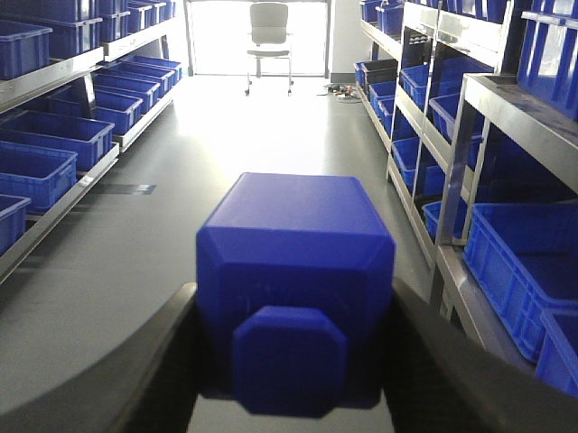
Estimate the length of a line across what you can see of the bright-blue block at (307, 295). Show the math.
True size ≈ 4.6 cm
Endpoints: (196, 291), (391, 299)
Size in the image = √((391 − 196)² + (299 − 291)²) = 195 px
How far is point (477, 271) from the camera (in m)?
1.195
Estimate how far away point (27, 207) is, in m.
1.837
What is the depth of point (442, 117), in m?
1.536
